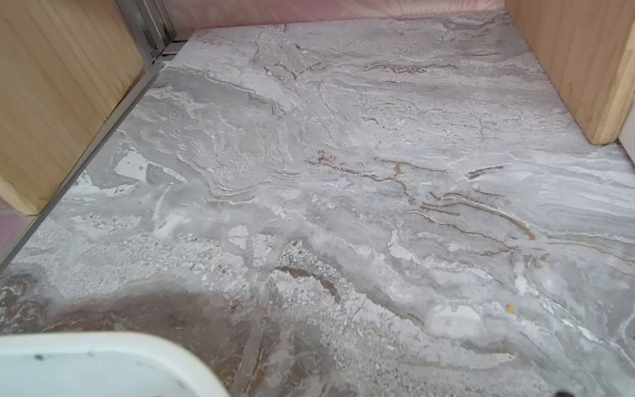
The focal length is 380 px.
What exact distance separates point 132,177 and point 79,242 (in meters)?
0.053

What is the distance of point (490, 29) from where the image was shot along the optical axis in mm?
328

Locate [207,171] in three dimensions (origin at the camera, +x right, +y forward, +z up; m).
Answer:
(-0.072, 0.268, 0.017)

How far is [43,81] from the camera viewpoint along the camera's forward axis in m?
0.309

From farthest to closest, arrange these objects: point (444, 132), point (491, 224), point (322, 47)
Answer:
1. point (322, 47)
2. point (444, 132)
3. point (491, 224)

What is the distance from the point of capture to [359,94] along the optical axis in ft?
0.974

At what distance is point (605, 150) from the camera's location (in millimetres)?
214

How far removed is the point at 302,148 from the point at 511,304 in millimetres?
159

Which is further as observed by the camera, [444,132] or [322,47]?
[322,47]

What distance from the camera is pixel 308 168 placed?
0.252 metres

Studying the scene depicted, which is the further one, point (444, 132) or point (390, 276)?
point (444, 132)

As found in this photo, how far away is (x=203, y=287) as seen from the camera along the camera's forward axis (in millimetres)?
206

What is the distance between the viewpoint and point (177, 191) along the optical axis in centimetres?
25.9

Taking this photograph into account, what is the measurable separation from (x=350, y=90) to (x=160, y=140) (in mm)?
147

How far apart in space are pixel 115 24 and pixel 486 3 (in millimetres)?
362

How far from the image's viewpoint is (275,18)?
16.78 inches

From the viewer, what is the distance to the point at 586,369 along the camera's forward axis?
143mm

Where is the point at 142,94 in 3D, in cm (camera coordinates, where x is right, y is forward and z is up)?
(-15.4, 36.2, 8.7)

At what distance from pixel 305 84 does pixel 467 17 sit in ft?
0.560

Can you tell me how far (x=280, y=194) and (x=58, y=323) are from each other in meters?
0.127

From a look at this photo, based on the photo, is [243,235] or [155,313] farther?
[243,235]

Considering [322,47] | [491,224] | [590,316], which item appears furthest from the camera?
[322,47]

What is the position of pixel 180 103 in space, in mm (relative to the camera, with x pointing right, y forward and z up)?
(-111, 333, 73)
